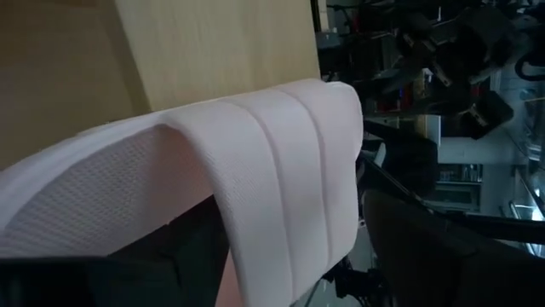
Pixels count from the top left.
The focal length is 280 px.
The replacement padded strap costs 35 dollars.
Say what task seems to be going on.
Handling a pale padded strap-like item
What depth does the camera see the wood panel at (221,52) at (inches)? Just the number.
5.8
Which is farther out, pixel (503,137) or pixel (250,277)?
pixel (503,137)
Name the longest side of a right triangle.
The longest side of a right triangle is called the hypotenuse.
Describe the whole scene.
A pale, padded item with a mesh lining and stitched seams curves across the foreground, with dark gripper parts near the bottom. Behind it is a light wood-like surface, and a cluttered room with dark equipment is visible on the right.
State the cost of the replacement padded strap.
The replacement padded strap costs 35 dollars.
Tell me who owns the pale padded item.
The photo doesn't show who owns the pale padded item, so I can't tell.
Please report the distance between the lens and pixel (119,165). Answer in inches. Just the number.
3.0
